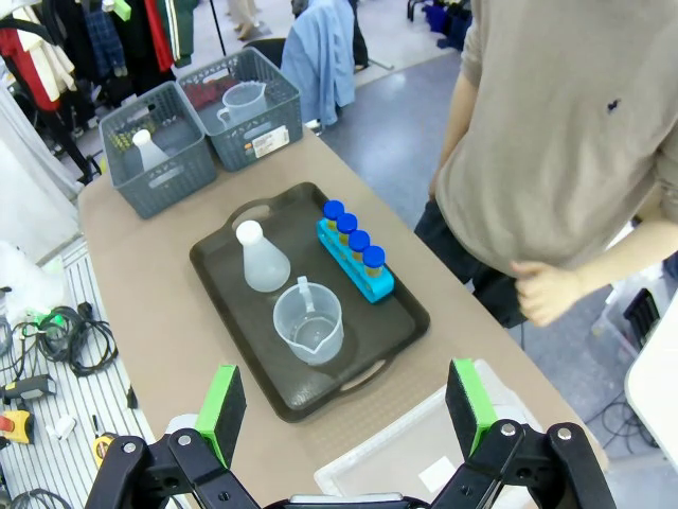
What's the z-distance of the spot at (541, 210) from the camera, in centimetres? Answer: Roughly 54.6cm.
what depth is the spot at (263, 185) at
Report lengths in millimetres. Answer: Roughly 812mm.
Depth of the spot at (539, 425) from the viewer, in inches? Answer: Roughly 20.2in.
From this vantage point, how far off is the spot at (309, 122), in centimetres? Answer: Roughly 201.2cm.
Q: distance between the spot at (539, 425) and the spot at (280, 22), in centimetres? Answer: Roughly 363.0cm.
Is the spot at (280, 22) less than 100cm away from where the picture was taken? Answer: No.
